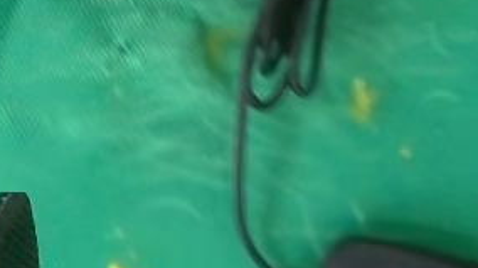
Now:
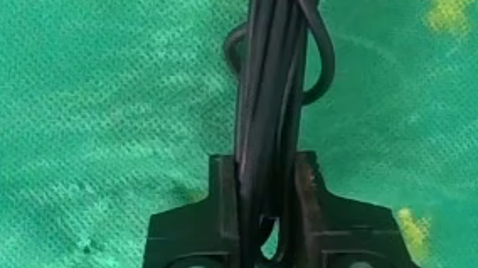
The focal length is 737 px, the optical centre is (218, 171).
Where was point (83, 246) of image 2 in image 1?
[118, 45]
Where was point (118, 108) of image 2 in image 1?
out of view
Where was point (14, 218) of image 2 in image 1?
[70, 9]
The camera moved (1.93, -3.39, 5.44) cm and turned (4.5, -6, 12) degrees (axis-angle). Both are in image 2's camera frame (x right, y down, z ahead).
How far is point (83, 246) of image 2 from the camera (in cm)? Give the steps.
In image 1: (118, 45)
Lens distortion: small
Corrected for the turn = (118, 45) rotated by (-4.5, 6, -12) degrees = (178, 120)
Shift in y = 120 − 246 = -126 px
Pixels from centre = 120 − 171 = -51 px
Depth = (focal length × move down − pixels from centre × move ahead) ÷ shift = (737 × (-3.39) − (-51) × 5.44) ÷ (-126) = (-2498.43 − (-277.44)) ÷ (-126) = -2220.99 ÷ (-126) = 17.6 cm
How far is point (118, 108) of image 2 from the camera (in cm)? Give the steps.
In image 1: out of view, so can't triangulate
Depth ≈ 17.1 cm
